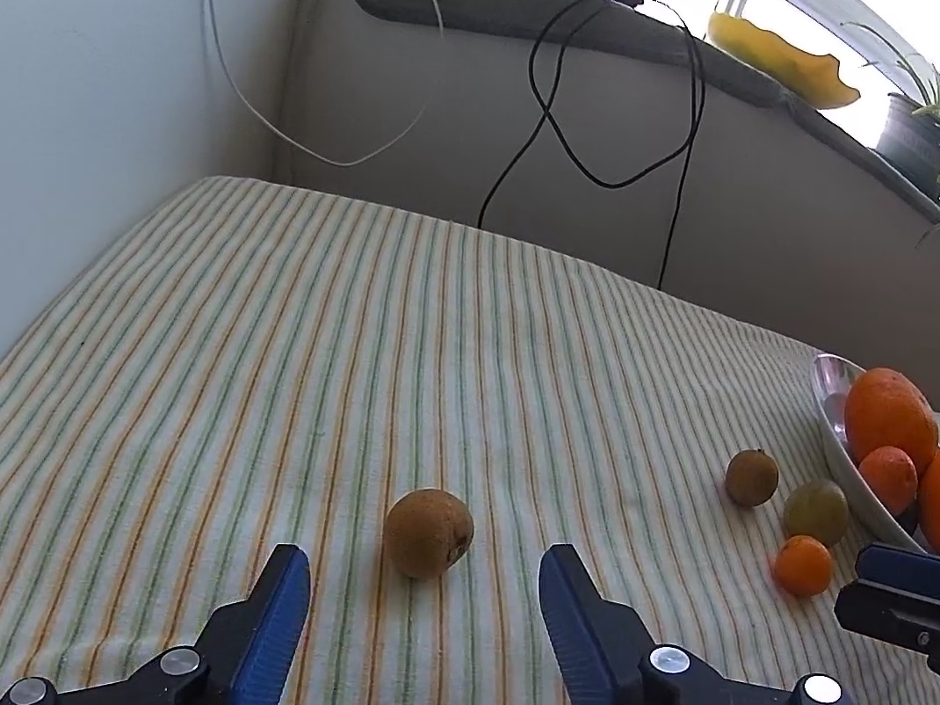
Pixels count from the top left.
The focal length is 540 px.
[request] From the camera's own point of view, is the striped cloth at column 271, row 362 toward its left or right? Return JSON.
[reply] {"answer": "left"}
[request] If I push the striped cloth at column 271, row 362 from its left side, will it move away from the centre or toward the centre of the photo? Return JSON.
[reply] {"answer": "toward the centre"}
